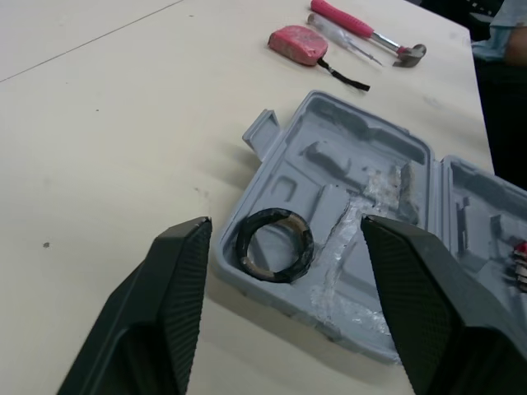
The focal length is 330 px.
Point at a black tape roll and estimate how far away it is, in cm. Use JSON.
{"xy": [269, 216], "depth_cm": 18.9}
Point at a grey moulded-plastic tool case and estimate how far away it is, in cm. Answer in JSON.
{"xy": [341, 164], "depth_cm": 24.0}
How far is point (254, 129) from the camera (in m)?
0.210
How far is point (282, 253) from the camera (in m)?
0.190
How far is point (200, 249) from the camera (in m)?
0.092
